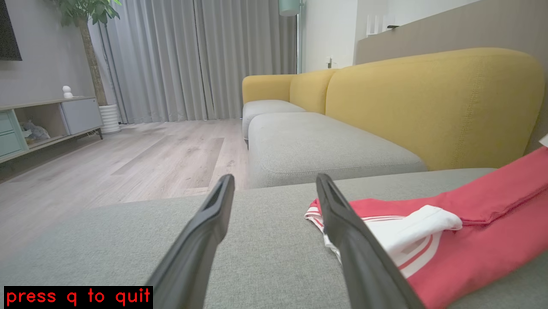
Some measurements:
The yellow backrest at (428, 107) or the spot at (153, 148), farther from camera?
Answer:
The spot at (153, 148)
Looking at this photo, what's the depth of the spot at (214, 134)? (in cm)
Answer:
247 cm
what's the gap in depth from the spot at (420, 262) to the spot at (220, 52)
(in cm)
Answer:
301 cm
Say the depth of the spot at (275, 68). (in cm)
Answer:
342 cm
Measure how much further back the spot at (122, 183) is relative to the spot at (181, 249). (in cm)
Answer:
124 cm
